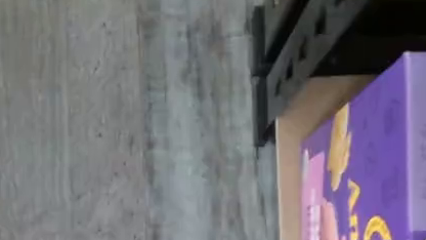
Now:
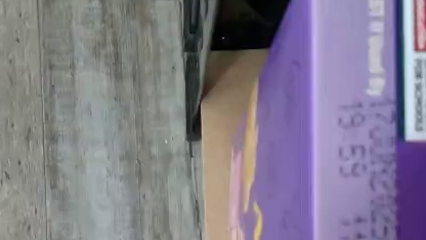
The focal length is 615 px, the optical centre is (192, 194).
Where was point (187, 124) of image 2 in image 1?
[257, 134]
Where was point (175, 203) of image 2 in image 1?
[246, 196]
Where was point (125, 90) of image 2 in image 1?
[206, 107]
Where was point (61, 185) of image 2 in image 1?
[157, 181]
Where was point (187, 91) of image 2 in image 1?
[258, 108]
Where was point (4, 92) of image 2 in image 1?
[113, 109]
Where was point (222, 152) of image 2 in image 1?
[293, 154]
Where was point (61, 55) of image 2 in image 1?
[157, 80]
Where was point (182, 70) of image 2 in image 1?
[251, 91]
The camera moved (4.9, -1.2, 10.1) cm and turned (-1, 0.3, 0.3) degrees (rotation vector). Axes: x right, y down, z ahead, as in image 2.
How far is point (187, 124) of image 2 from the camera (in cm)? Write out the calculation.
In image 1: (257, 134)
Lens distortion: small
Corrected for the turn = (257, 134) rotated by (1, -0.3, -0.3) degrees = (254, 123)
Parallax in x = 254 - 187 = 67 px
Pixels from centre = 254 - 192 = 62 px
Depth = (focal length * move right - pixels from centre * move ahead) / parallax = (615 * 4.9 - 62 * 10.1) / 67 = (3013.5 - 626.2) / 67 = 2387.3 / 67 = 35.6 cm
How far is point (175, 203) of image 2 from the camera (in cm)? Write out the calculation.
In image 1: (246, 196)
Lens distortion: small
Corrected for the turn = (246, 196) rotated by (1, -0.3, -0.3) degrees = (243, 185)
Parallax in x = 243 - 175 = 68 px
Pixels from centre = 243 - 192 = 51 px
Depth = (focal length * move right - pixels from centre * move ahead) / parallax = (615 * 4.9 - 51 * 10.1) / 68 = (3013.5 - 515.1) / 68 = 2498.4 / 68 = 36.7 cm
